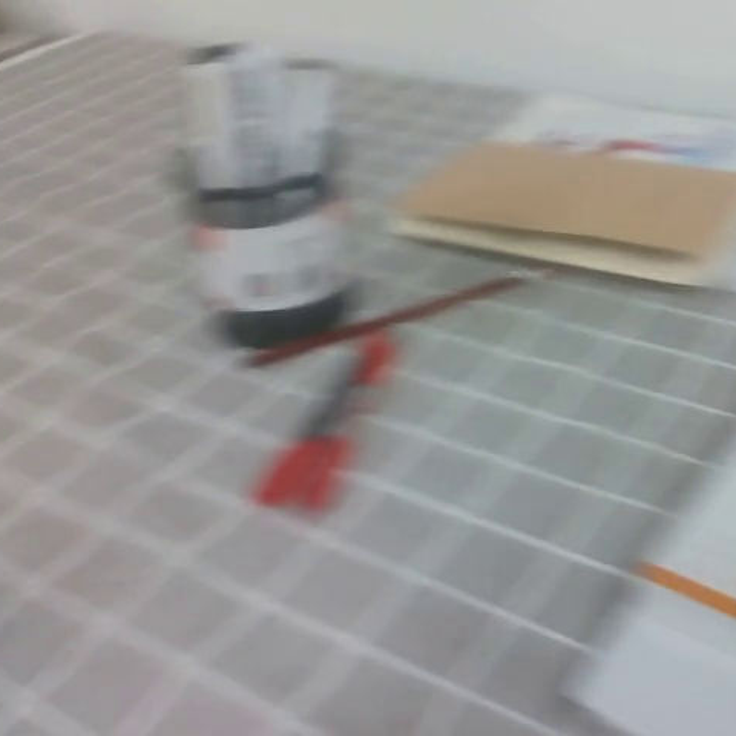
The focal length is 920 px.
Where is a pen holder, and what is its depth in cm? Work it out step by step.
Location: (272, 244)
Edge pixels: (267, 186), (282, 343)
Size in pixels = sqrt((282 - 267)**2 + (343 - 186)**2) = 158 px
Physical size ~ 9.0 cm
Depth = focal length * physical size / size in pixels = 920 * 9.0 / 158 = 52.4 cm
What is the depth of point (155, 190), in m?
0.730
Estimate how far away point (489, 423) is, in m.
0.457
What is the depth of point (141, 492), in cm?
43.9
